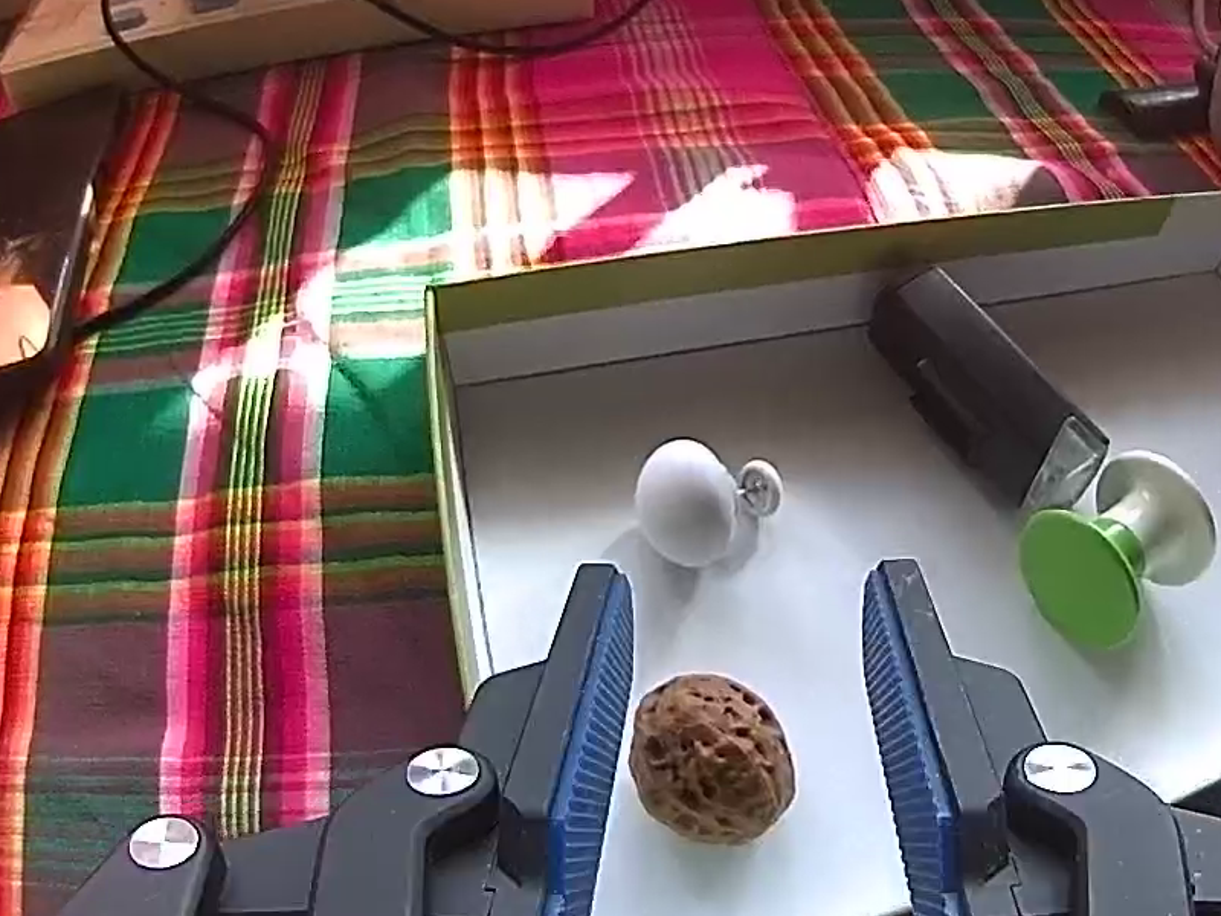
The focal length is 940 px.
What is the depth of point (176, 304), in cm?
23.6
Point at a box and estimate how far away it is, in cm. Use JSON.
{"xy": [1188, 322], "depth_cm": 26.1}
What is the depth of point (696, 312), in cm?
22.6
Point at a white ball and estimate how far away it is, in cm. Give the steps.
Location: (679, 495)
Edge pixels: (686, 440), (686, 565)
Span in the image = 565 - 440 = 125 px
True span ≈ 2.6 cm
Depth = focal length × true span / span in the image = 940 × 2.6 / 125 = 19.6 cm
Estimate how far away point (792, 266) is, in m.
0.224
